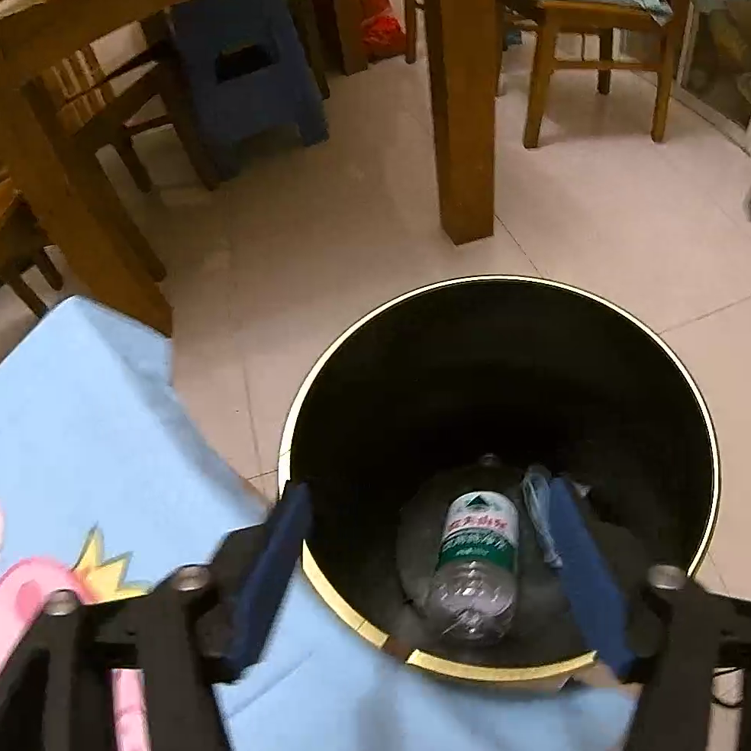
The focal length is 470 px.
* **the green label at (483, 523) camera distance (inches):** 12.9
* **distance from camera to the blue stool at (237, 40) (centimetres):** 93.5
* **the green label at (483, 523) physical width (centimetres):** 5.4
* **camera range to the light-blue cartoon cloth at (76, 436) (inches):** 8.5
